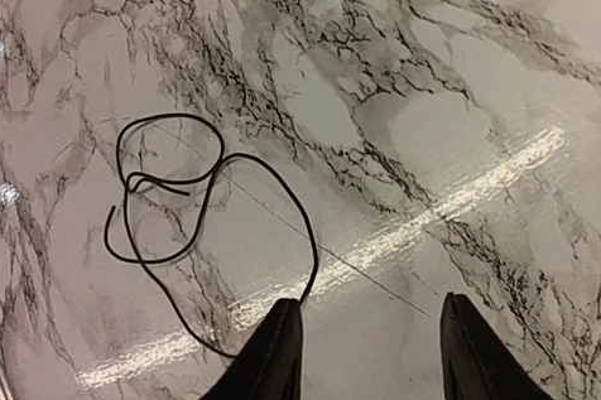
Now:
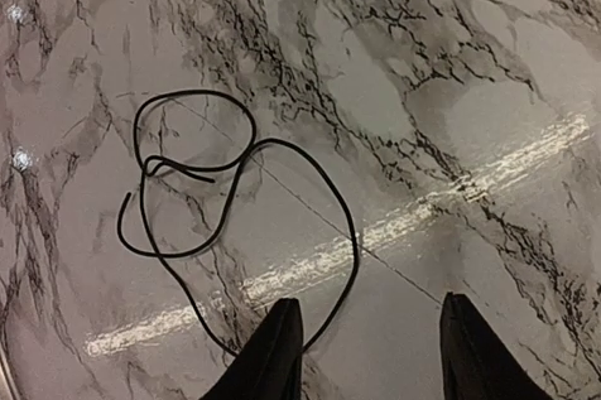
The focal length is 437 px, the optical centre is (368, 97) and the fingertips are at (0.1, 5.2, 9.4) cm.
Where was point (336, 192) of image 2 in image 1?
[295, 198]
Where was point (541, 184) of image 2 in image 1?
[479, 183]
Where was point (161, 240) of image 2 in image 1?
[144, 249]
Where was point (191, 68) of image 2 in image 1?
[165, 94]
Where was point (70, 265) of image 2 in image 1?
[61, 279]
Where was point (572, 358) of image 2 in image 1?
[521, 342]
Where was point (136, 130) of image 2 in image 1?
[119, 152]
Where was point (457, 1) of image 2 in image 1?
[398, 23]
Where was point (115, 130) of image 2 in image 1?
[99, 153]
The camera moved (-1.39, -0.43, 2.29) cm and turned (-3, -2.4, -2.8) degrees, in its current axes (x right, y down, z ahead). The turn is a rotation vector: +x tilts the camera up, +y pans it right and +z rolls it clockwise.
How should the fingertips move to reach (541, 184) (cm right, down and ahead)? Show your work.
In image 1: (479, 183)
Lens distortion: too large to triangulate
Depth ≈ 16.3 cm
Right of the camera ≈ 6.9 cm
Down from the camera ≈ 3.5 cm
Offset = (right, down, depth) - fingertips = (6.9, 3.5, 16.3) - (0.1, 5.2, 9.4) = (6.8, -1.7, 6.9) cm
Would closing now pinch that exact spot? no
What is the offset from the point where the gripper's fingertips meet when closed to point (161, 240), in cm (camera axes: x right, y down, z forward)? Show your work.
In image 1: (144, 249)
Lens distortion: too large to triangulate
Depth ≈ 18.6 cm
Right of the camera ≈ -9.9 cm
Down from the camera ≈ 6.8 cm
Offset = (right, down, depth) - fingertips = (-9.9, 6.8, 18.6) - (0.1, 5.2, 9.4) = (-10.0, 1.6, 9.2) cm
Would closing now pinch that exact spot? no
